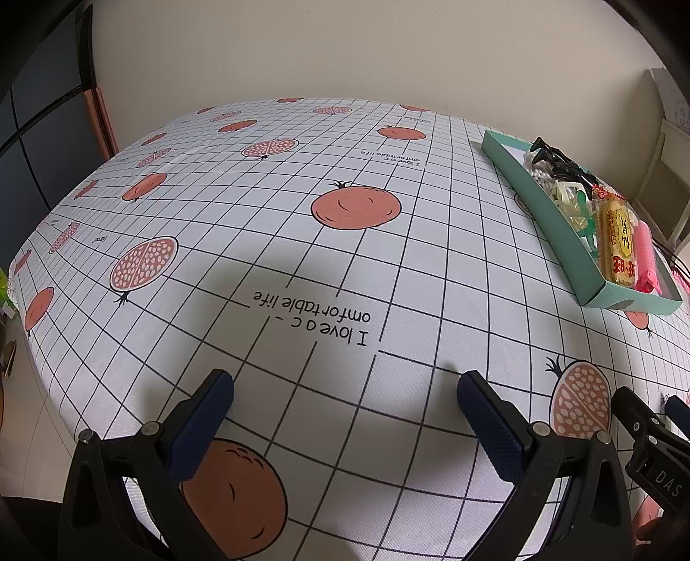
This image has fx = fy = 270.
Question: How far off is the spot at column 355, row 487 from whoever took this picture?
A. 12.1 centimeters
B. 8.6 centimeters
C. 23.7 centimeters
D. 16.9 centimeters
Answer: B

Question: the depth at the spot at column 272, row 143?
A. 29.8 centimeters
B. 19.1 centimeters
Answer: A

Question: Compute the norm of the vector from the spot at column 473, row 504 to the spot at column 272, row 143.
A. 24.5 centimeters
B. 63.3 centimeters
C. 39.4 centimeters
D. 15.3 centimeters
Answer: C

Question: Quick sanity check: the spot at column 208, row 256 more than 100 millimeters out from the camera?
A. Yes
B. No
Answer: A

